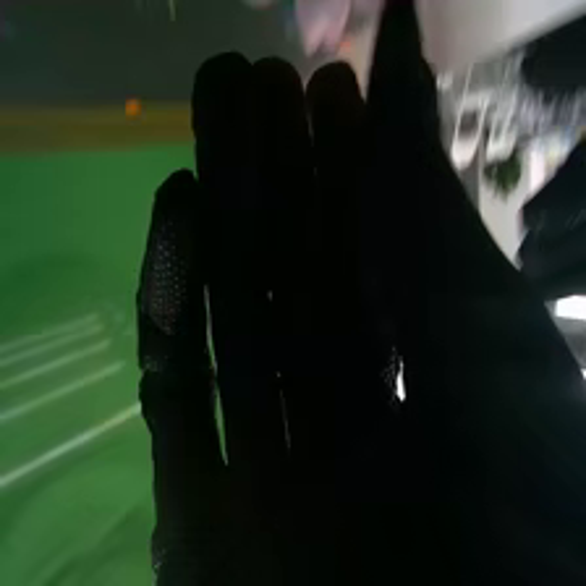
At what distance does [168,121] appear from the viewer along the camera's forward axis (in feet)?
1.011

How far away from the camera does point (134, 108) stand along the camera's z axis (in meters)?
0.272
